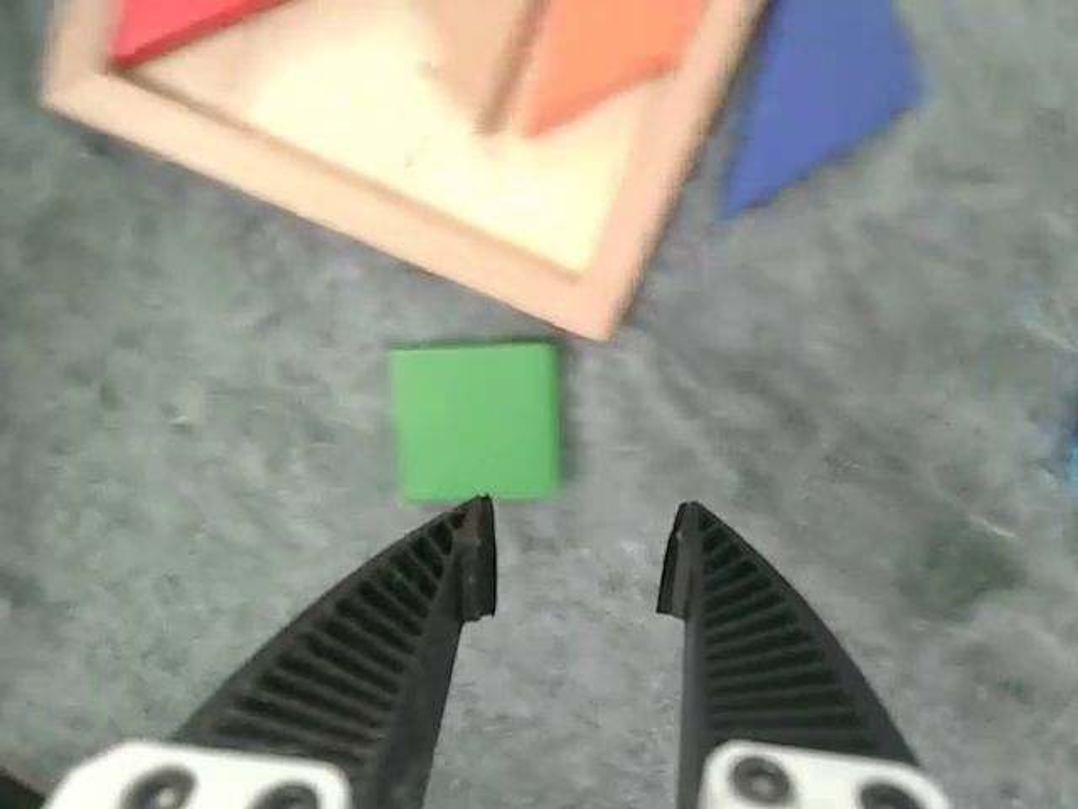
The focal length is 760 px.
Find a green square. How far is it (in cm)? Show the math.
Position in the image: (475, 423)
Endpoints: (391, 421), (565, 417)
Span in the image = sqrt((565 - 391)**2 + (421 - 417)**2) = 174 px
True span ~ 4.0 cm
Distance = focal length * true span / span in the image = 760 * 4.0 / 174 = 17.5 cm
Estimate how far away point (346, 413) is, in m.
0.180
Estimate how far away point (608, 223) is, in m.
0.162
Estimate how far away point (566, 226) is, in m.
0.165
